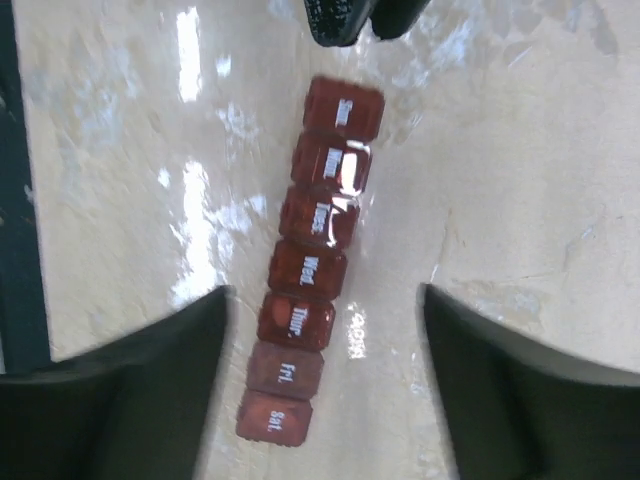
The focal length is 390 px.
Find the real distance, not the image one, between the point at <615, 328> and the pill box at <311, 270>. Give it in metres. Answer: 0.203 m
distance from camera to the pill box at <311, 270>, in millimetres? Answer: 207 mm
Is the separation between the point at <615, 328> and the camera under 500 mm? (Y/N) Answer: Y
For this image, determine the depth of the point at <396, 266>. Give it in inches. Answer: 9.3 in
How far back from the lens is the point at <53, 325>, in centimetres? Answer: 22.4 cm
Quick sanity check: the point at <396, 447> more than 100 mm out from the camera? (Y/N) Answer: Y
